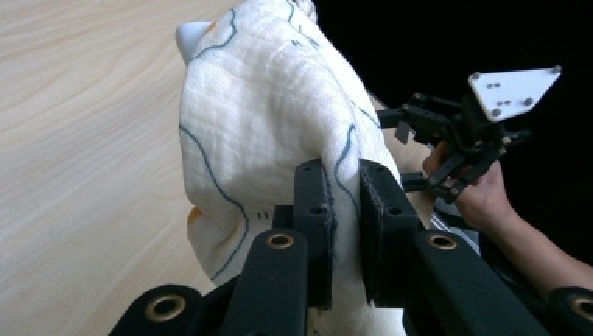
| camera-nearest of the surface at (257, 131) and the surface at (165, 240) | the surface at (257, 131) |
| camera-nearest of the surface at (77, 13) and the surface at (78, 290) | the surface at (78, 290) |
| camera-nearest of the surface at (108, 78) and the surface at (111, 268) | the surface at (111, 268) |
